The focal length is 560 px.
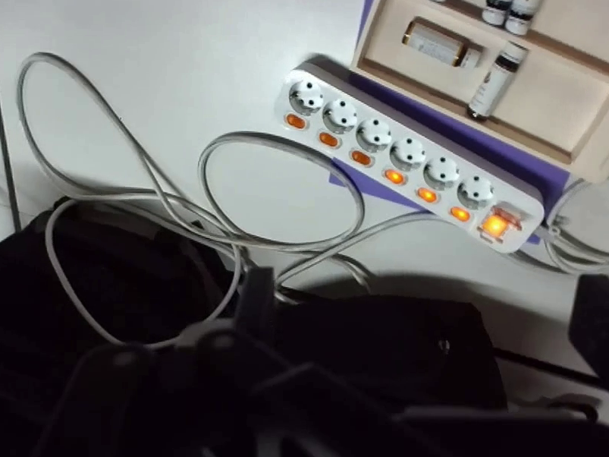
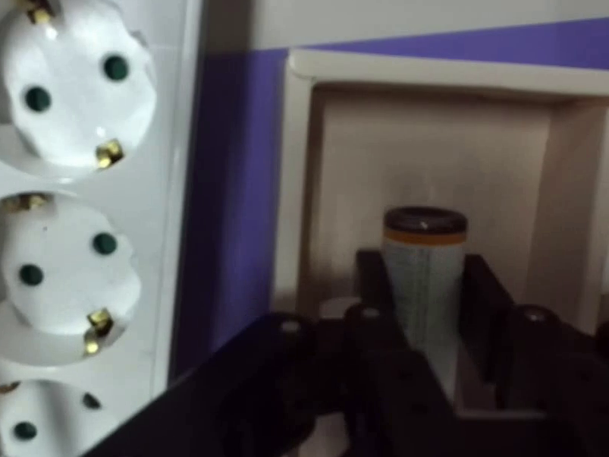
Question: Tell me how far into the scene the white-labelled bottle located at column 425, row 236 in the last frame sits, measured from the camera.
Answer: Along the camera's viewing axis, the white-labelled bottle located at column 425, row 236 in the last frame is 14.9 cm out.

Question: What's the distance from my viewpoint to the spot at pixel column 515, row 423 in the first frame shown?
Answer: The range from the camera to the spot at pixel column 515, row 423 in the first frame shown is 9.4 cm.

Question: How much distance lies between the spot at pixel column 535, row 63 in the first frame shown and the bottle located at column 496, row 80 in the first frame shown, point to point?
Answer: Measured point to point, the spot at pixel column 535, row 63 in the first frame shown and the bottle located at column 496, row 80 in the first frame shown are 4.3 cm apart.

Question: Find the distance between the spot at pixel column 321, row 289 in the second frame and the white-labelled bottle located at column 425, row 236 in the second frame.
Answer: Straight-line distance, the spot at pixel column 321, row 289 in the second frame to the white-labelled bottle located at column 425, row 236 in the second frame: 3.8 cm.

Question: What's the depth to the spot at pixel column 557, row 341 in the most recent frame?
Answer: From the lens, the spot at pixel column 557, row 341 in the most recent frame is about 11.4 cm away.

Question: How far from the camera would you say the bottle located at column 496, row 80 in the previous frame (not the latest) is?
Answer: The camera sees the bottle located at column 496, row 80 in the previous frame (not the latest) at a depth of 55.4 cm.

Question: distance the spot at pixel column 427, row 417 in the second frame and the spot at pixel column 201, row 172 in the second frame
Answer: The straight-line distance between the spot at pixel column 427, row 417 in the second frame and the spot at pixel column 201, row 172 in the second frame is 9.9 cm.

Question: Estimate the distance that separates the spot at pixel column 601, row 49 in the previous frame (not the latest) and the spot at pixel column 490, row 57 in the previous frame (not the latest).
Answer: The real-world distance between the spot at pixel column 601, row 49 in the previous frame (not the latest) and the spot at pixel column 490, row 57 in the previous frame (not the latest) is approximately 10.3 cm.

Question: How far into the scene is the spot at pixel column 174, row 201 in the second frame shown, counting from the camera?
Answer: In camera coordinates, the spot at pixel column 174, row 201 in the second frame shown has a depth of 12.2 cm.

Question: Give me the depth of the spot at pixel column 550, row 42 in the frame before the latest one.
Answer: The spot at pixel column 550, row 42 in the frame before the latest one is at a depth of 54.0 cm.

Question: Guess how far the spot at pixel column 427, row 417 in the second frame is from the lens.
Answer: The estimated depth of the spot at pixel column 427, row 417 in the second frame from the camera is 8.6 cm.

